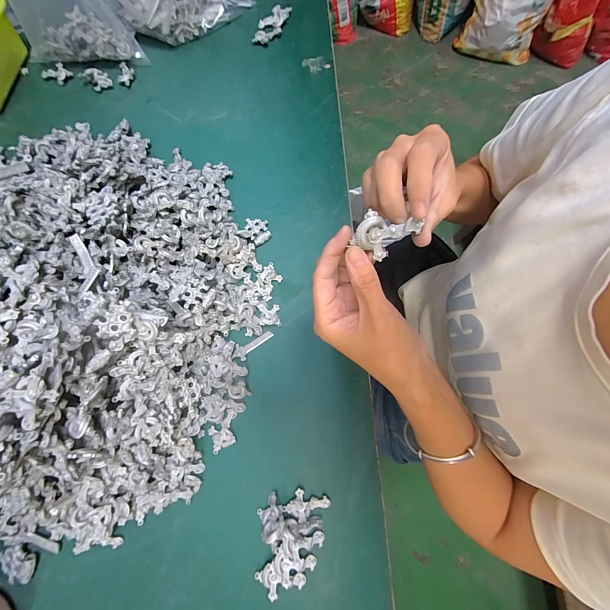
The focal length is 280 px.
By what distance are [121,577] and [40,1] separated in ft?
3.098

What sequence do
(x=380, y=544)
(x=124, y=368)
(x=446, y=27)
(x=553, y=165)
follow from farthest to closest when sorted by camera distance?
(x=446, y=27), (x=380, y=544), (x=124, y=368), (x=553, y=165)

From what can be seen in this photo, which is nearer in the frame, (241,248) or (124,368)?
(124,368)

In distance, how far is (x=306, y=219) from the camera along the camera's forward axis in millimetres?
398

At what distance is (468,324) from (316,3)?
0.621 m

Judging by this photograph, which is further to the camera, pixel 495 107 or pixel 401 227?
pixel 495 107

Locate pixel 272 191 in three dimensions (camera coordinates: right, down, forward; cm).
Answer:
(-4.8, -16.7, 41.1)

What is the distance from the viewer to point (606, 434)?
173 mm

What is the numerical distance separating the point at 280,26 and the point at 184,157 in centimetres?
29.4

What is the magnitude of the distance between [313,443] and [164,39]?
2.239 ft

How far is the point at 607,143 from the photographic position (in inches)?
6.87

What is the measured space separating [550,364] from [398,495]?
3.259 feet

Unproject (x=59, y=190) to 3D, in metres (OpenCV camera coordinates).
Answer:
(-0.289, -0.135, 0.328)

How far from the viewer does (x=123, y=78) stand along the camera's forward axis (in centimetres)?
46.5

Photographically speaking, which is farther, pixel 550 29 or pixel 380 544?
pixel 550 29

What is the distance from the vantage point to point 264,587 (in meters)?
0.296

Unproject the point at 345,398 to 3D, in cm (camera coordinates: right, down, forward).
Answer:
(5.1, 11.7, 35.0)

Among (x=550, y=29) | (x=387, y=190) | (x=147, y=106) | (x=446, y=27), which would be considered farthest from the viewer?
(x=446, y=27)

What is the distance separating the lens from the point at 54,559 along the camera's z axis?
0.313 metres

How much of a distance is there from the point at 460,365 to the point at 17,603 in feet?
1.749

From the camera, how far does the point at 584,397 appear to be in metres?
0.185

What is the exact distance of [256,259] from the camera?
384 millimetres

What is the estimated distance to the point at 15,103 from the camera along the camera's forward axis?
47.1 cm
